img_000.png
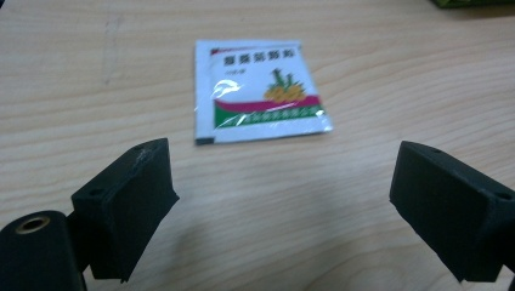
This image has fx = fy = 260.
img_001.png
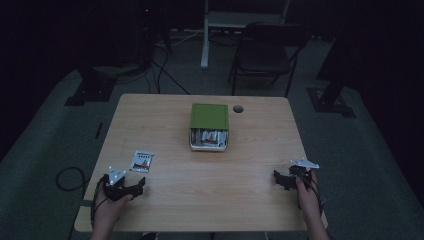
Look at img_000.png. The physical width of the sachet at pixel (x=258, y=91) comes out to 69 millimetres.
